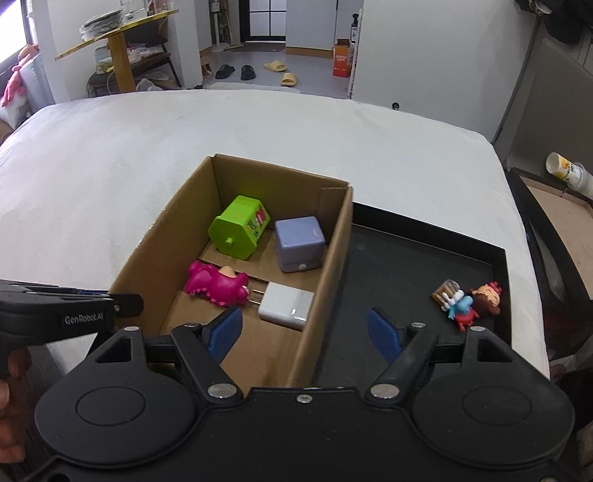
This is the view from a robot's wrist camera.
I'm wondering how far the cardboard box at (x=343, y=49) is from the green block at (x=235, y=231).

1967mm

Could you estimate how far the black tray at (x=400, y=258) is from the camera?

308mm

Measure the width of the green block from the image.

46mm

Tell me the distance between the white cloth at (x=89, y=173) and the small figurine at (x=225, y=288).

424mm

